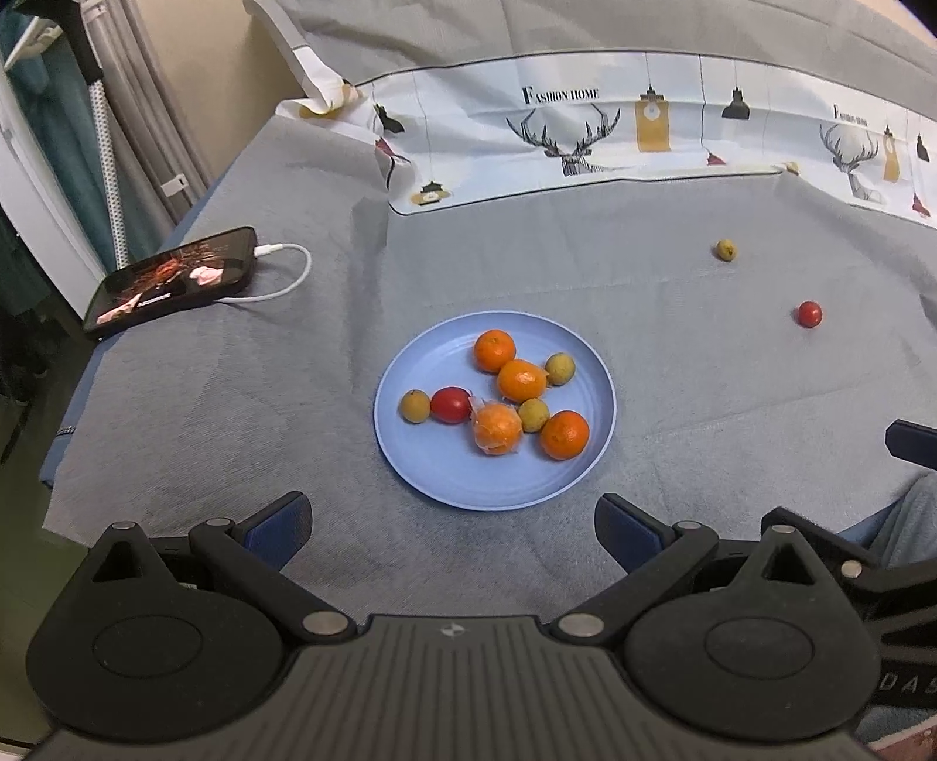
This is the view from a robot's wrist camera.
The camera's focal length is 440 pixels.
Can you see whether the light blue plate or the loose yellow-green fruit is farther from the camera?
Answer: The loose yellow-green fruit.
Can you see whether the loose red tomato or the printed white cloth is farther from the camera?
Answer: The printed white cloth.
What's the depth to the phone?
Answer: About 27.5cm.
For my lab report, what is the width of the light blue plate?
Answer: About 19.9cm.
